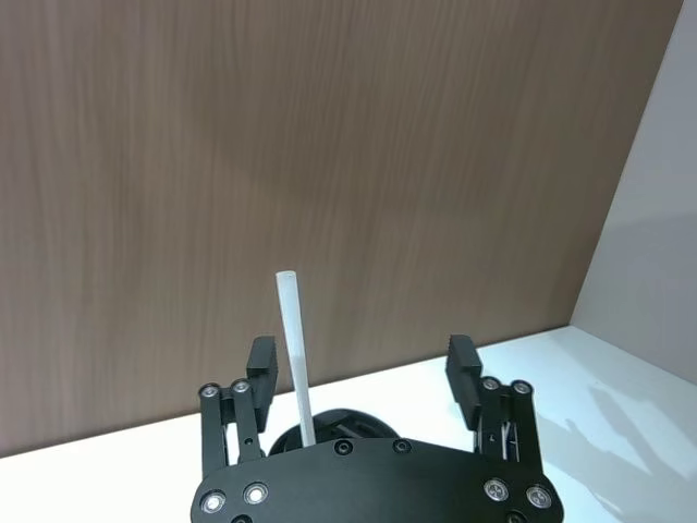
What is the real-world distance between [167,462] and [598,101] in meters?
0.691

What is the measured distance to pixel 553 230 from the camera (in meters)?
0.653

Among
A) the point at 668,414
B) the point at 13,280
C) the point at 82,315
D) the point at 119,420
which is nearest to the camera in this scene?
the point at 13,280

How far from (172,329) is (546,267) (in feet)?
1.845

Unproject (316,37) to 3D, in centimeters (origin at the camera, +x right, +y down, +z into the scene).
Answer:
(-2.6, -18.4, 34.2)

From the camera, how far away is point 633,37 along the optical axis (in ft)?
1.964

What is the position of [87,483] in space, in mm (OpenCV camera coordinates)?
(-196, 162, 318)

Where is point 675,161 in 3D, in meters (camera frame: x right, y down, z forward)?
(0.507, -0.163, 0.659)

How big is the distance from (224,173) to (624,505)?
1.528 feet

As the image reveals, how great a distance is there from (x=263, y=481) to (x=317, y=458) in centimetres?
1.4

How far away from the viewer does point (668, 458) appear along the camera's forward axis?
1.561ft

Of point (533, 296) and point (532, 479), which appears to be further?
point (533, 296)

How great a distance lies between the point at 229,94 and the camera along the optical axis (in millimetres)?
319

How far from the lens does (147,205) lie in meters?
0.315

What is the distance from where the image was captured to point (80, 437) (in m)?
0.353

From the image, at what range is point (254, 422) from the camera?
0.134 metres

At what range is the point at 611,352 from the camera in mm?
724

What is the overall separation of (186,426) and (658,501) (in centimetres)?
45.2

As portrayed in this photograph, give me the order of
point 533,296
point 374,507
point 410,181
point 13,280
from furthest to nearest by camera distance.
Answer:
1. point 533,296
2. point 410,181
3. point 13,280
4. point 374,507

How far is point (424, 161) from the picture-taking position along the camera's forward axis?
1.490ft

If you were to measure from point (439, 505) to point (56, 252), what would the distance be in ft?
0.999

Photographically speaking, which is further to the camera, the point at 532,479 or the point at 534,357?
the point at 534,357

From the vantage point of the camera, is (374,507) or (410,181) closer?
(374,507)
